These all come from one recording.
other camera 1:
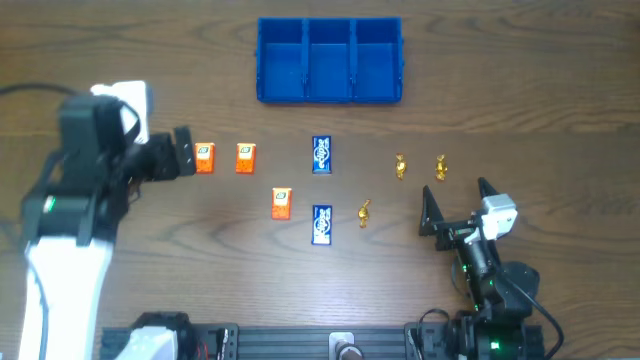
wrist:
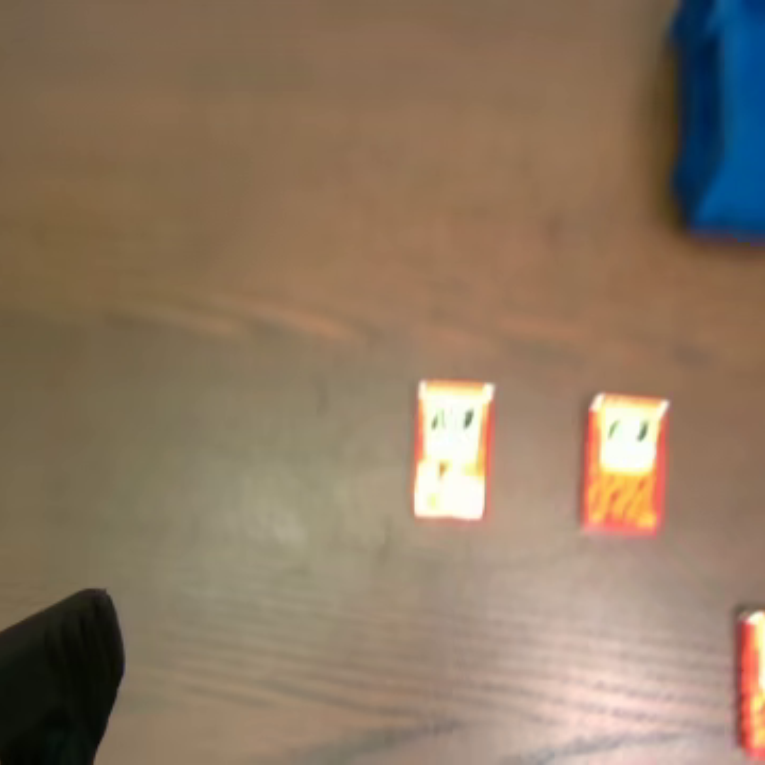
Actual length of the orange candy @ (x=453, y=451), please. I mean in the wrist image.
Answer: 0.068 m
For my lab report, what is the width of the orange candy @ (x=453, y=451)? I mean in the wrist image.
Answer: 0.035 m
